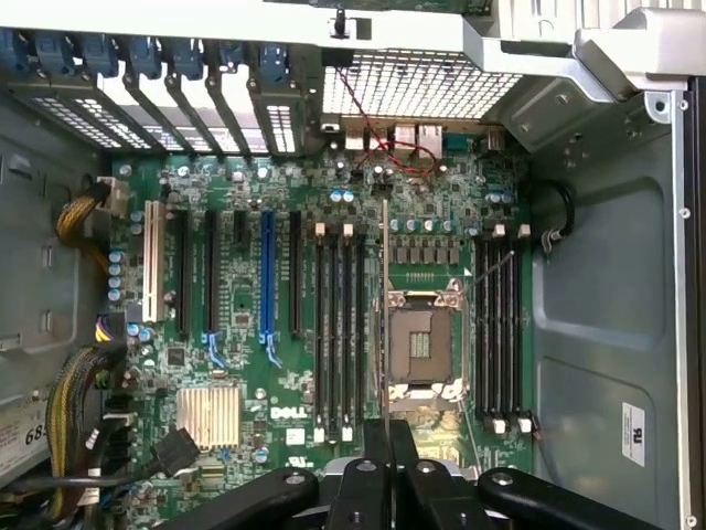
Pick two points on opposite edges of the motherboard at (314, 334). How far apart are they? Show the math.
Physical size ≈ 23.3 cm
Endpoints: (303, 161), (324, 466)
Apparent size = sqrt((324 - 303)^2 + (466 - 161)^2) = 306 px
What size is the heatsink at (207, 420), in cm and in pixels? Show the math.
Physical size ≈ 4.5 cm
Endpoints: (207, 388), (207, 449)
Apparent size = 449 - 388 = 61 px
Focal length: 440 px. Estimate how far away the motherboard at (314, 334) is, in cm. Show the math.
Depth = focal length * physical size / apparent size = 440 * 23.3 / 306 = 33.5 cm
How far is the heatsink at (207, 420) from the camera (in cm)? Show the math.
Depth = focal length * physical size / apparent size = 440 * 4.5 / 61 = 32.5 cm
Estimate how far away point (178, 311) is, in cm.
31.3
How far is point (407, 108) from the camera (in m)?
0.29
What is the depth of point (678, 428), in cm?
19.5
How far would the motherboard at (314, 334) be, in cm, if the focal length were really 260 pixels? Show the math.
Depth = focal length * physical size / apparent size = 260 * 23.3 / 306 = 19.8 cm
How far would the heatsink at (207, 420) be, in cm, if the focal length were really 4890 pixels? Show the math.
Depth = focal length * physical size / apparent size = 4890 * 4.5 / 61 = 360.7 cm
